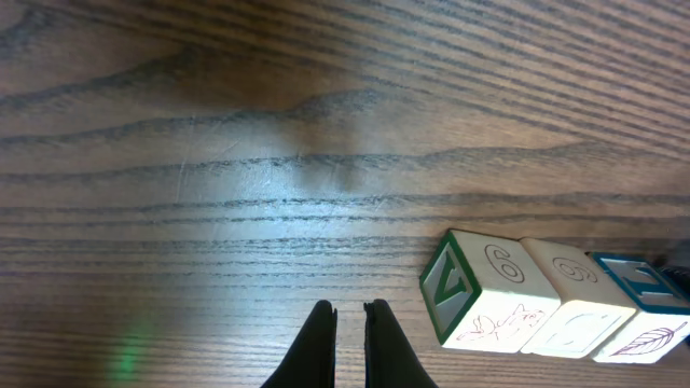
[request] To put the wooden block seen at (492, 301) where the leaf drawing seen at (652, 340) is, should it go right or left in the photo?
[reply] Right
[request] Going by the image alone, is the reddish-brown drawing seen at (521, 319) on the right or the left of the leaf drawing seen at (652, 340)?
[reply] Left
[request] Is the wooden block seen at (492, 301) narrower than a width of 0.9 inches?
[reply] No
